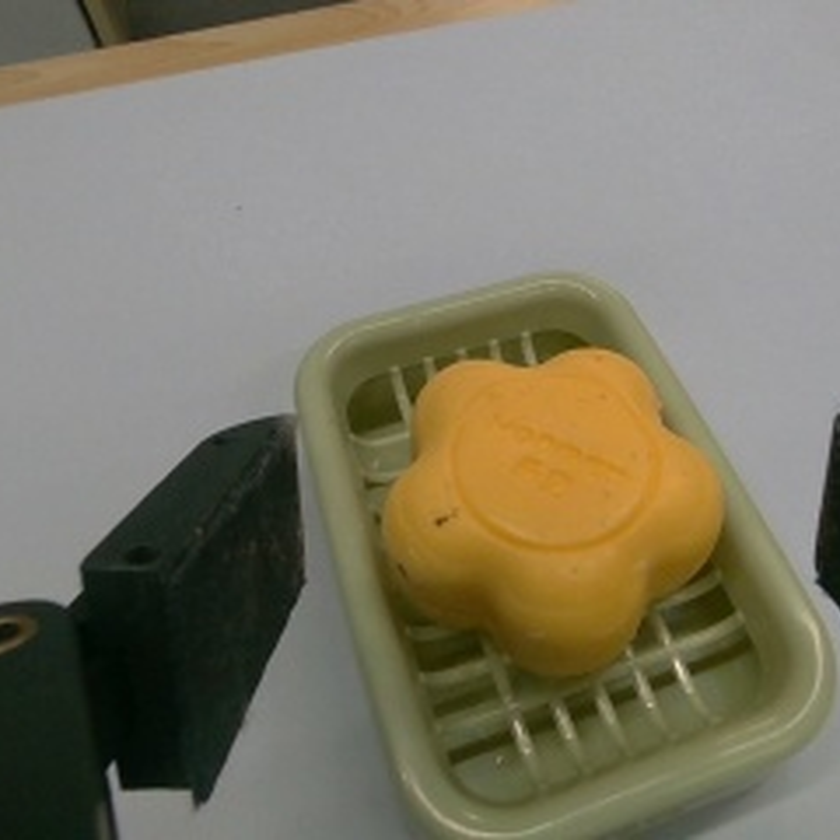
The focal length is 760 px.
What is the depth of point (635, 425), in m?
0.144
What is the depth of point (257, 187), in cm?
26.2
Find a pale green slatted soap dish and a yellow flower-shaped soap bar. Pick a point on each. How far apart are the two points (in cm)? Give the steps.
Pale green slatted soap dish: at (533, 757), depth: about 14.3 cm
Yellow flower-shaped soap bar: at (554, 502), depth: about 13.5 cm
Difference across the image: about 4.9 cm
Depth difference = 14.3 - 13.5 = 0.8 cm
Distance = sqrt(difference across the image^2 + depth difference^2) = sqrt(4.9^2 + 0.8^2) = 5.0 cm
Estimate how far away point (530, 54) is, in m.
0.307
